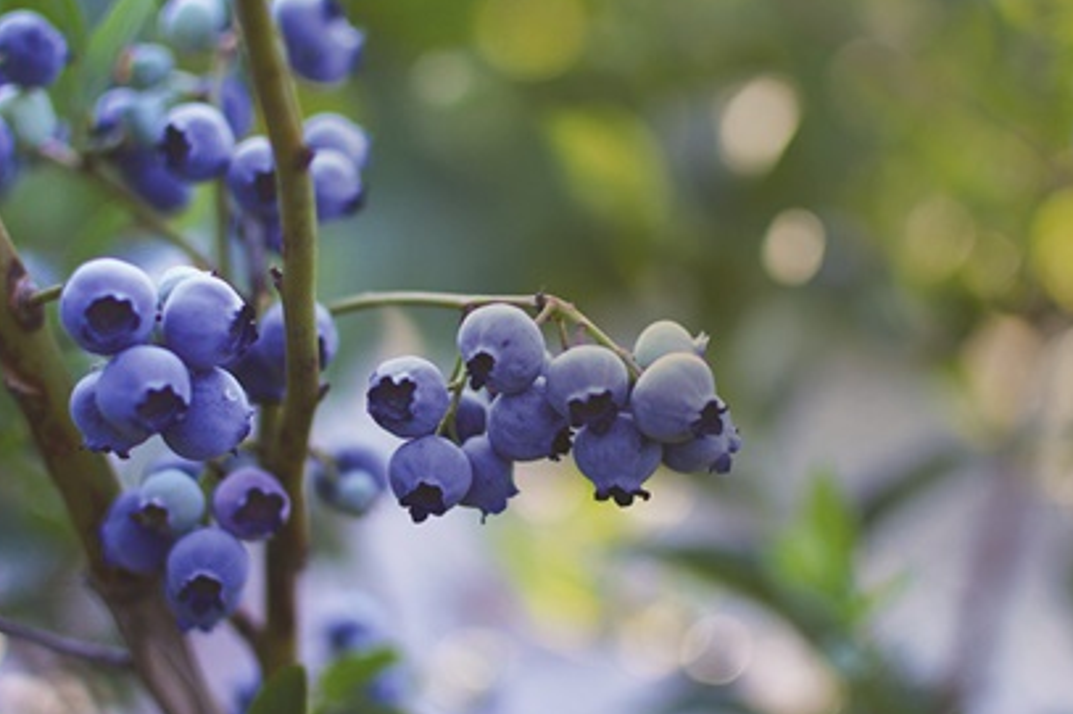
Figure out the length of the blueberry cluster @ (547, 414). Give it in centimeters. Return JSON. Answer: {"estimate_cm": 5.5}
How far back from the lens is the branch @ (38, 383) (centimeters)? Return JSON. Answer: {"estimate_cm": 47.0}
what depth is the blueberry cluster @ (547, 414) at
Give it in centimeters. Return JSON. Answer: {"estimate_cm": 43.9}
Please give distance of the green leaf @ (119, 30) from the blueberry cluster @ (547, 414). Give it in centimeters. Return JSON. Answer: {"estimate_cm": 14.3}
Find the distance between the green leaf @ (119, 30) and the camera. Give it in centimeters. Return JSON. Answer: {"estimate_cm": 53.1}
